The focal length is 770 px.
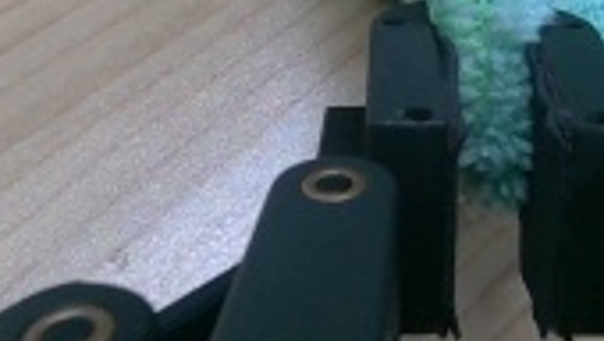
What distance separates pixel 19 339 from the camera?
6.5 centimetres

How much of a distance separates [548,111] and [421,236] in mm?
20

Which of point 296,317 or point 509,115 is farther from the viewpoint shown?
point 509,115

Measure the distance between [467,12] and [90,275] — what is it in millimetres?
64

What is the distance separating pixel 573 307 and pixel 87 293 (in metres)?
0.049

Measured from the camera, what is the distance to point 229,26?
0.438 feet

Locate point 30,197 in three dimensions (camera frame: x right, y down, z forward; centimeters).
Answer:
(-3.9, 0.3, 12.1)

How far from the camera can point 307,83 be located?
12.9 cm

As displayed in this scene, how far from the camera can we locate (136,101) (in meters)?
0.128

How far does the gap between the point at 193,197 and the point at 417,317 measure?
47 millimetres

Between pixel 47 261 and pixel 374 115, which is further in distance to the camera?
pixel 47 261

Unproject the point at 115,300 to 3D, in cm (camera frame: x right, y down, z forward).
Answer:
(-1.5, 1.0, 6.8)

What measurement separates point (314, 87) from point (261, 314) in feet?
0.236

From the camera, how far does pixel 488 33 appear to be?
0.318 feet

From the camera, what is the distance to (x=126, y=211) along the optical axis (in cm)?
12.1

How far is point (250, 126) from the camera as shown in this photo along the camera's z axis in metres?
0.126

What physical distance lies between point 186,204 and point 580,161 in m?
0.064

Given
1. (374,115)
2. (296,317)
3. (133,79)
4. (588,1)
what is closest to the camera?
(296,317)

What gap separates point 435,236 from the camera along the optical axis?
0.083m

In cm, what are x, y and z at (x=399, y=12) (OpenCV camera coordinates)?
(1.3, -2.2, 10.4)

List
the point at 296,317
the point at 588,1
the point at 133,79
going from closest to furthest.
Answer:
the point at 296,317, the point at 588,1, the point at 133,79

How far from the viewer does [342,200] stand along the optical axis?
0.074 m
